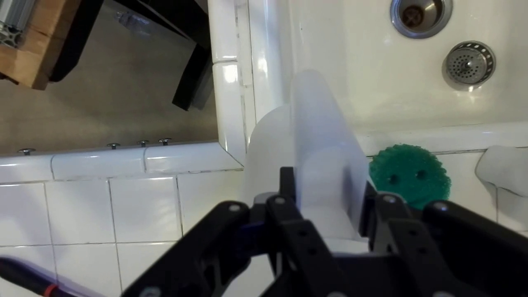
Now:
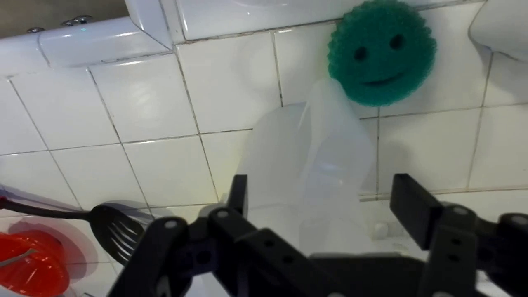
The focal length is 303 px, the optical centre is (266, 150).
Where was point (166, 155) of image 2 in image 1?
hidden
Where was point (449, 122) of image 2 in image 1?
hidden
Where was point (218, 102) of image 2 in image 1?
hidden
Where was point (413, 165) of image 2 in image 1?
hidden
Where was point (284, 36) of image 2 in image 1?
hidden
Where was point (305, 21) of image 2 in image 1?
hidden
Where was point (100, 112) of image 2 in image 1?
[173, 212]
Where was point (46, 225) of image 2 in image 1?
out of view
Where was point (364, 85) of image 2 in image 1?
hidden
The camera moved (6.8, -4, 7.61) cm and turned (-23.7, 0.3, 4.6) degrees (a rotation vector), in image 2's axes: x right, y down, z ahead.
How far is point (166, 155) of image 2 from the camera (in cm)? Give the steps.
In image 1: hidden, so can't triangulate
Estimated depth ≈ 40.9 cm
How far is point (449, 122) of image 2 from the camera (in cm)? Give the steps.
In image 1: hidden, so can't triangulate
Estimated depth ≈ 35.0 cm
